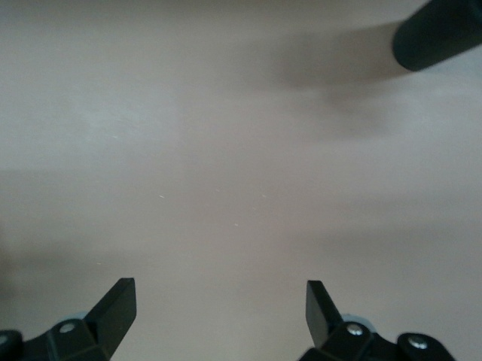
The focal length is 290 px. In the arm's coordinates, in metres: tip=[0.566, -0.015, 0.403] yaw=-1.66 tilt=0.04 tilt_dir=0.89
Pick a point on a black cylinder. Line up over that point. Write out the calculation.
Black cylinder: at (444, 29)
Spot straight below the gripper: (241, 192)
Offset right in the picture ≈ 0.281 m
Offset up in the picture ≈ 0.239 m
Picture right, in the arm's axes = (cos(yaw), sin(yaw)) = (cos(-1.66), sin(-1.66)) = (-0.089, -0.996)
Picture up, in the arm's axes = (-sin(yaw), cos(yaw)) = (0.996, -0.089)
Move = offset right × picture right + offset up × picture up = 0.281 × (-0.089, -0.996) + 0.239 × (0.996, -0.089) = (0.213, -0.301) m
Target = tip + move = (0.566, -0.015) + (0.213, -0.301) = (0.779, -0.316) m
Distance to move = √(0.213² + (-0.301)²) = 0.369 m
Already lined up (within 0.02 m)? 0.369 ≥ 0.02, so no
